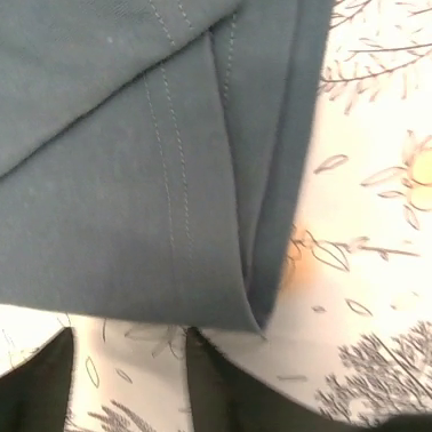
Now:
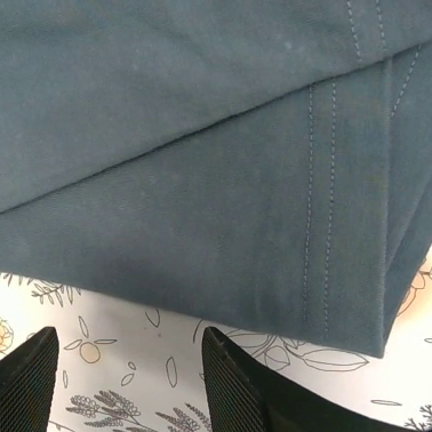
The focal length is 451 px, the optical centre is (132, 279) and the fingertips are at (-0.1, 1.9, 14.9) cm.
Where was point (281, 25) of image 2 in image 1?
[99, 22]
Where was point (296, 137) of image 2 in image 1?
[143, 127]
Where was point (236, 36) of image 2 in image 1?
[64, 40]
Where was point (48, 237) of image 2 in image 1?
out of view
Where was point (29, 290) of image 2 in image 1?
out of view
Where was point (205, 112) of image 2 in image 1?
[54, 118]
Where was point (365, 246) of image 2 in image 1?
[219, 225]
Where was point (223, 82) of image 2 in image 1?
[64, 86]
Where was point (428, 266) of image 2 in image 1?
[299, 234]
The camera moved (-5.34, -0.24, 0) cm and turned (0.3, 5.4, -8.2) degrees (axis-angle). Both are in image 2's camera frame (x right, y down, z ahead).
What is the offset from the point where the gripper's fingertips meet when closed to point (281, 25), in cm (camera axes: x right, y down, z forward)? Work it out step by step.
In image 1: (99, 22)
Lens distortion: small
Corrected for the turn = (99, 22) rotated by (-0.3, -5.4, 8.2) degrees = (93, 18)
Parallax in x = 93 - 281 = -188 px
Pixels from centre = 93 - 132 = -39 px
Depth = (focal length × move right - pixels from centre × move ahead) / parallax = (451 × (-5.34) - (-39) × 0) / (-188) = (-2408.34 - 0) / (-188) = -2408.34 / (-188) = 12.8 cm
Right of the camera = (x - centre x) × depth / focal length = (281 - 132) × 12.8 / 451 = 4.2 cm
Down from the camera = (y - centre y) × depth / focal length = (25 - 279) × 12.8 / 451 = -7.2 cm
From the fingertips = (right, down, depth) - fingertips = (4.2, -7.2, 12.8) - (-0.1, 1.9, 14.9) = (4.3, -9.1, -2.1) cm
If I closed now, would that point be between the fingertips? no
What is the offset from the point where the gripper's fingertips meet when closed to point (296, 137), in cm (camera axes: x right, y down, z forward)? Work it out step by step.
In image 1: (143, 127)
Lens distortion: small
Corrected for the turn = (143, 127) rotated by (-0.3, -5.4, 8.2) degrees = (122, 130)
Parallax in x = 122 - 296 = -174 px
Pixels from centre = 122 - 132 = -10 px
Depth = (focal length × move right - pixels from centre × move ahead) / parallax = (451 × (-5.34) - (-10) × 0) / (-174) = (-2408.34 - 0) / (-174) = -2408.34 / (-174) = 13.8 cm
Right of the camera = (x - centre x) × depth / focal length = (296 - 132) × 13.8 / 451 = 5.0 cm
Down from the camera = (y - centre y) × depth / focal length = (137 - 279) × 13.8 / 451 = -4.3 cm
From the fingertips = (right, down, depth) - fingertips = (5.0, -4.3, 13.8) - (-0.1, 1.9, 14.9) = (5.1, -6.2, -1.1) cm
If I closed now, would that point be between the fingertips? no
